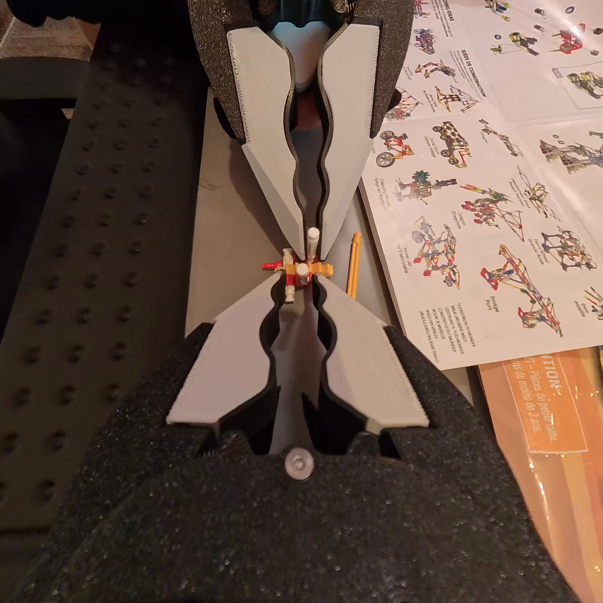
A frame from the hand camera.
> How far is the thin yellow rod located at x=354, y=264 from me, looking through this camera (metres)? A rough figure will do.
0.17 metres or so.
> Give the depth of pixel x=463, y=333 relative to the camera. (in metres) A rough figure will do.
It's about 0.15 metres away.
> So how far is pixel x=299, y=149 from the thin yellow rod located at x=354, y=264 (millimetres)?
Close to 114 millimetres.
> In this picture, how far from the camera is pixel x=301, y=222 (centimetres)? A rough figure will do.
Roughly 13 centimetres from the viewpoint.
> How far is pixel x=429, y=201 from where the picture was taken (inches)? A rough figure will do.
Approximately 7 inches.
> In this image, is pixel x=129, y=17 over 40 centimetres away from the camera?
No.
